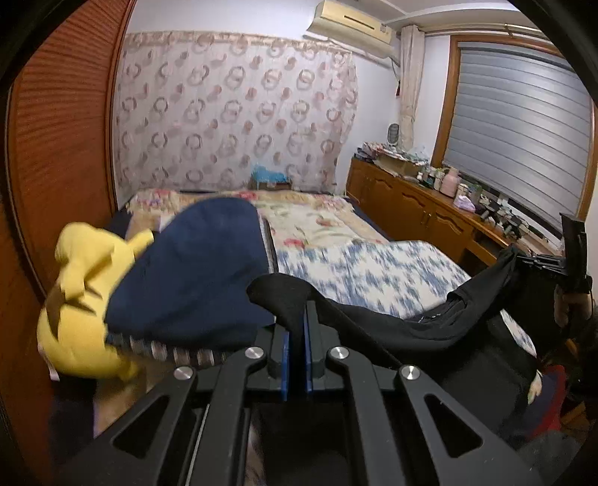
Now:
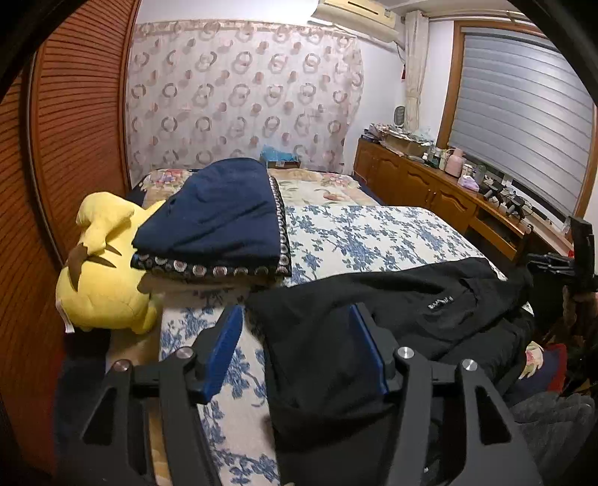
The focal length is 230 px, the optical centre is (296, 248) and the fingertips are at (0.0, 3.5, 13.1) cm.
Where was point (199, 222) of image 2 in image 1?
[179, 293]
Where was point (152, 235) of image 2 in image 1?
[124, 311]
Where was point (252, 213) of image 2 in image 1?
[241, 279]
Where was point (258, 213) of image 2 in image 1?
[248, 280]
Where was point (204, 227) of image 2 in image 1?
[185, 301]
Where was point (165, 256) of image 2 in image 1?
[141, 336]
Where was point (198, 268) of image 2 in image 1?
[180, 351]
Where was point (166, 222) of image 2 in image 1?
[141, 291]
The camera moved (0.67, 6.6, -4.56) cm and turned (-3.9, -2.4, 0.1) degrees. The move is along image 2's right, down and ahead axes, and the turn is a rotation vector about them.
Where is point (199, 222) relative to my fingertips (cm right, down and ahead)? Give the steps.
Same point in image 1: (179, 293)
Lens distortion: too large to triangulate
Depth by eye ≈ 27.5 cm
Right of the camera ≈ -12.5 cm
Down from the camera ≈ -3.3 cm
Offset = (right, down, depth) − fingertips = (-12.5, -3.3, 27.5) − (0.0, 3.5, 13.1) = (-12.5, -6.8, 14.4) cm
Is that point where the fingertips would close? no
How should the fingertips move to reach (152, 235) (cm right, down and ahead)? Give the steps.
Same point in image 1: (124, 311)
Lens distortion: too large to triangulate
Depth by eye ≈ 23.0 cm
Right of the camera ≈ -16.9 cm
Down from the camera ≈ -1.5 cm
Offset = (right, down, depth) − fingertips = (-16.9, -1.5, 23.0) − (0.0, 3.5, 13.1) = (-16.9, -5.0, 9.9) cm
Is that point where the fingertips would close? no
